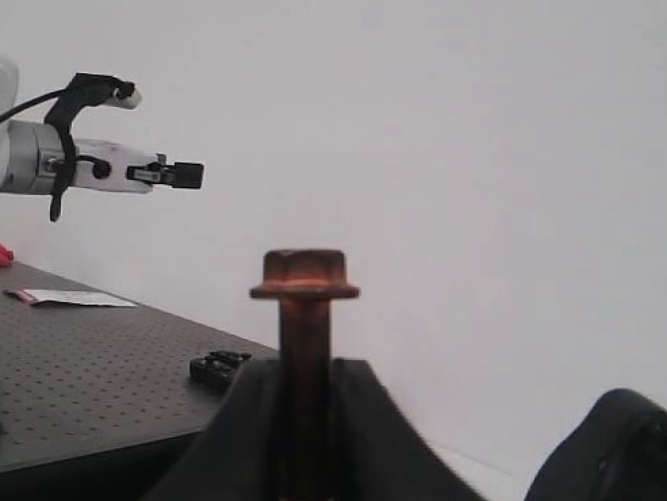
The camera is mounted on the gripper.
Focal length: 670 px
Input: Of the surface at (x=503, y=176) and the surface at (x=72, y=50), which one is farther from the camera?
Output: The surface at (x=72, y=50)
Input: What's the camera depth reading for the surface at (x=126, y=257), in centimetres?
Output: Roughly 138.6 cm
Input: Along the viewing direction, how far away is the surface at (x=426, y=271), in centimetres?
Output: Roughly 94.3 cm
